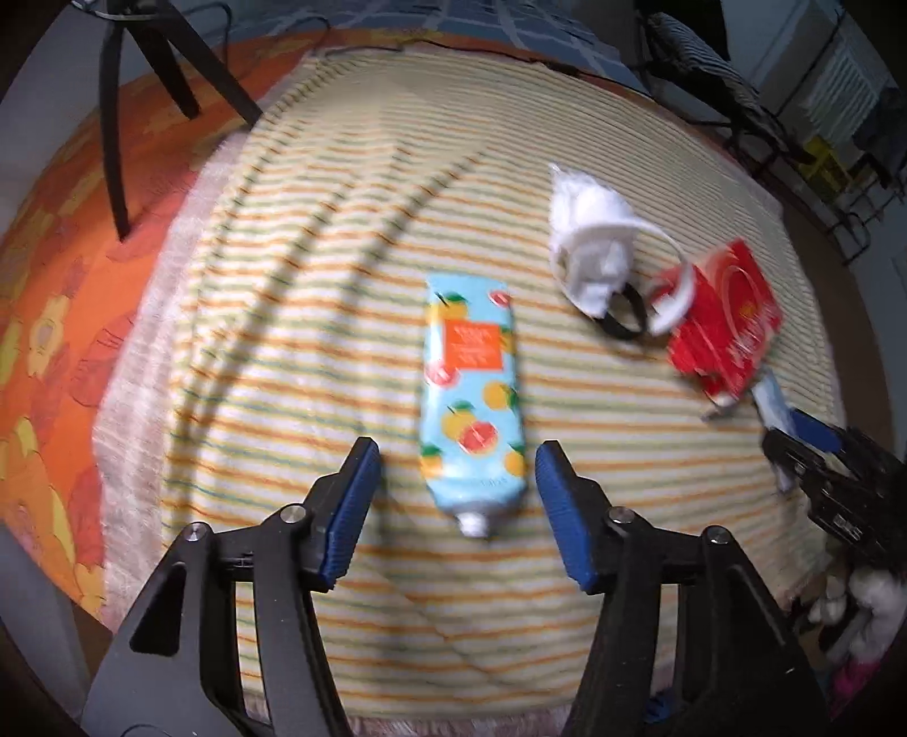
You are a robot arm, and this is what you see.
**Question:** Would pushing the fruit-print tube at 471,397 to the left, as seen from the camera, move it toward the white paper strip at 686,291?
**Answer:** no

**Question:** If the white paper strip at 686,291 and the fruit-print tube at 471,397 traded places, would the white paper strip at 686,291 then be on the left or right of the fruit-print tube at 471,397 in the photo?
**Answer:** left

